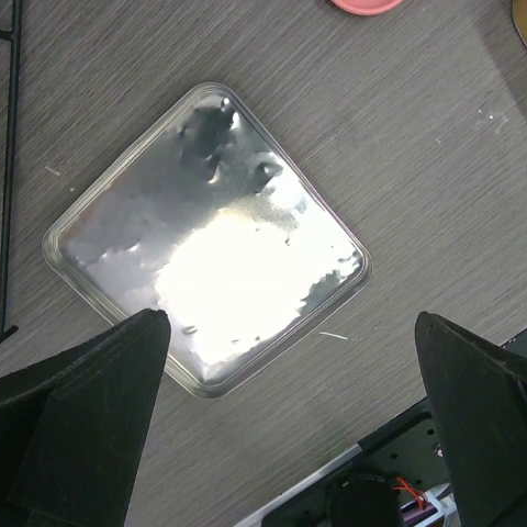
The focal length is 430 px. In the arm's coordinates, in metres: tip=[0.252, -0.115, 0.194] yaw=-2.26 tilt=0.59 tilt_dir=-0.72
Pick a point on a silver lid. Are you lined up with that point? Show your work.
Silver lid: at (206, 236)
Where the gripper would land: (288, 222)
Gap right in the image: about -0.060 m
Gap up in the image: about -0.011 m
Image right, in the arm's axes = (cos(yaw), sin(yaw)) = (cos(-2.26), sin(-2.26)) = (-0.636, -0.772)
Image up, in the arm's axes = (-sin(yaw), cos(yaw)) = (0.772, -0.636)
Move = gap right * image right + gap up * image up = -0.060 * (-0.636, -0.772) + (-0.011) * (0.772, -0.636) = (0.030, 0.053) m
Goal = tip + move = (0.252, -0.115) + (0.030, 0.053) = (0.282, -0.062) m
Length of the move = sqrt(0.030^2 + 0.053^2) = 0.061 m
Lined up (within 0.02 m)? 0.061 >= 0.02, so no
